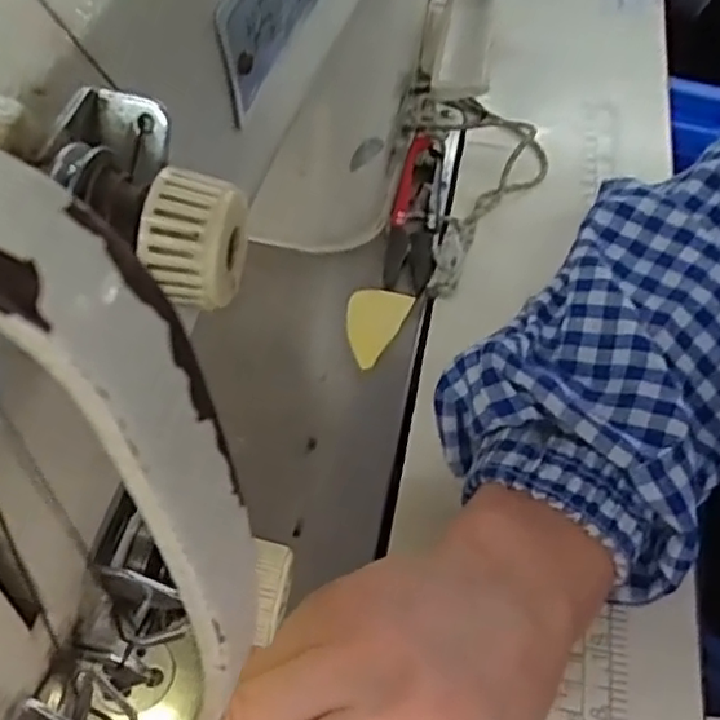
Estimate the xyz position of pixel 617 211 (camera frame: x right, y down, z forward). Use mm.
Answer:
(102, -59, 333)

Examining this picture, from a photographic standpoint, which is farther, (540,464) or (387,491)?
(387,491)

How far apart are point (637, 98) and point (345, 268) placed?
0.34 metres

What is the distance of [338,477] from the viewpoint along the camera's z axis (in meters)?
0.33

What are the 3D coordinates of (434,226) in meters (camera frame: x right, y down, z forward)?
(0.037, -0.066, 0.414)

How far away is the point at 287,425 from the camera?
329 millimetres

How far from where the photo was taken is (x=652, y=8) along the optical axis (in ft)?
1.97

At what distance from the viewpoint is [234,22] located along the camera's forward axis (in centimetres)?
14.7

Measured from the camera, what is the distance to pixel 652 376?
278 millimetres

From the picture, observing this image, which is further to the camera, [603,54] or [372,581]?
[603,54]

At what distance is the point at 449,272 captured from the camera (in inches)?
15.09

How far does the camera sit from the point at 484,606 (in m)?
0.23

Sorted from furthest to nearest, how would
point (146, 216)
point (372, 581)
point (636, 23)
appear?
point (636, 23) > point (372, 581) > point (146, 216)

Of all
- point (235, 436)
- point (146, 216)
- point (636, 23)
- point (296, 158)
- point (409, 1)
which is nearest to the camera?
point (146, 216)

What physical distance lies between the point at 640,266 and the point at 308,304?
0.14 m

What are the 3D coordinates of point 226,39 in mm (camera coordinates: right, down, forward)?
(-23, -55, 144)

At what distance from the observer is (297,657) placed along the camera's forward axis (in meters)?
0.21

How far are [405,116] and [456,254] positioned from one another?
117 millimetres

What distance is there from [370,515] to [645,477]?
0.11m

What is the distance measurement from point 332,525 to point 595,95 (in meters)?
0.44

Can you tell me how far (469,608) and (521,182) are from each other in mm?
285

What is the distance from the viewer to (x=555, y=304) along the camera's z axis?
0.33 meters

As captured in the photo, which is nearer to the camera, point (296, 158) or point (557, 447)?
point (557, 447)
